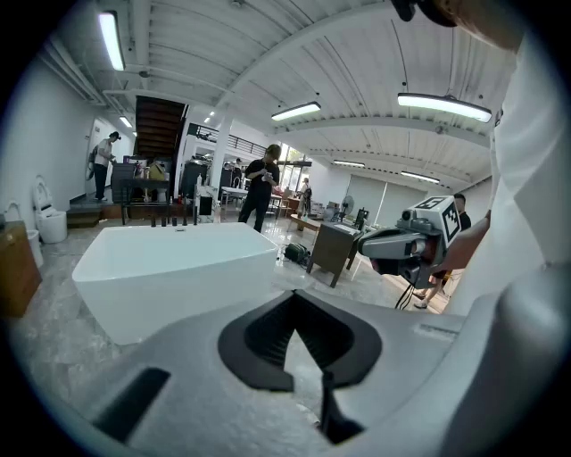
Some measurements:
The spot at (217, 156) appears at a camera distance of 2.86 metres.
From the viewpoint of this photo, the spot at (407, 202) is 4.49 metres away.
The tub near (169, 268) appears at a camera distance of 0.60 metres.
